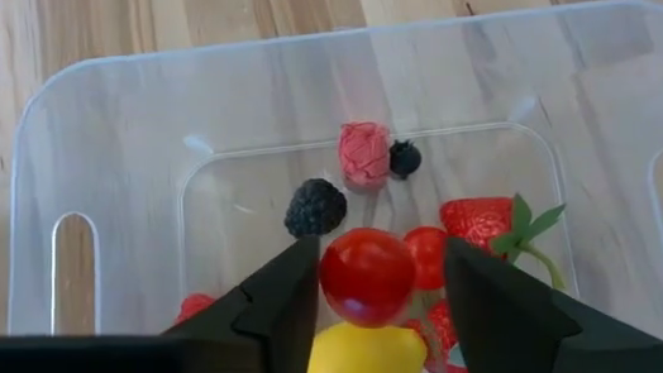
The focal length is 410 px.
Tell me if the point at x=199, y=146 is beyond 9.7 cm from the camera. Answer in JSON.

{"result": true}

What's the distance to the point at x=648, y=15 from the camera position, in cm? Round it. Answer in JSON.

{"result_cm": 18}

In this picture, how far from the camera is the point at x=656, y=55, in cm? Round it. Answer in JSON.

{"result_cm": 18}

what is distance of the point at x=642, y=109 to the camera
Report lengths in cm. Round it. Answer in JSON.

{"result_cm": 18}

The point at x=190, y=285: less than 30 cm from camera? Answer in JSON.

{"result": true}

